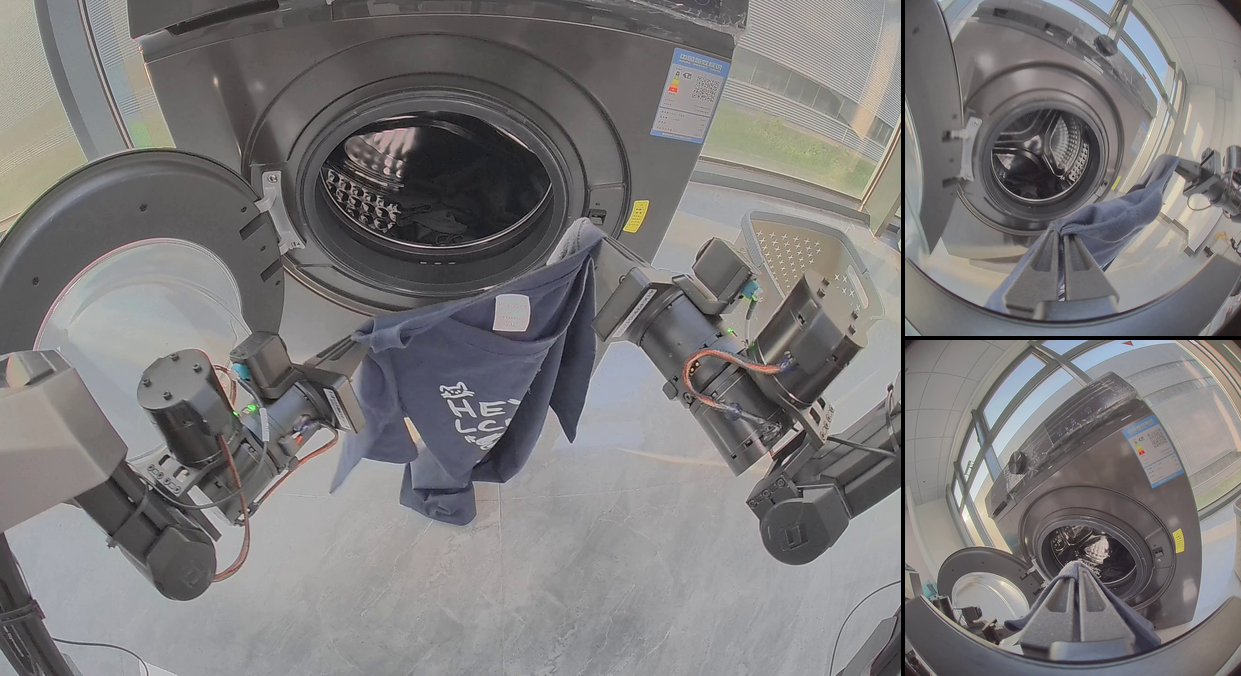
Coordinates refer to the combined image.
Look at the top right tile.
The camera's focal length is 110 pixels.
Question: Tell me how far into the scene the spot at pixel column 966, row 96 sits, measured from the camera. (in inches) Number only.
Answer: 4.9

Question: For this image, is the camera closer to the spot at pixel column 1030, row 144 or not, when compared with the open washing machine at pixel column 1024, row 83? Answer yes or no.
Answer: No

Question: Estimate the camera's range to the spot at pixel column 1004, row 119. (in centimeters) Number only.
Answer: 17.3

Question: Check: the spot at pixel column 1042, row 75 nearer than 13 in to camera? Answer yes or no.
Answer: Yes

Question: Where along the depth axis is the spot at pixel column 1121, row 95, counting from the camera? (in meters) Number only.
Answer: 0.255

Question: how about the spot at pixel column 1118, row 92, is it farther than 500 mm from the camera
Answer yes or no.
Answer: No

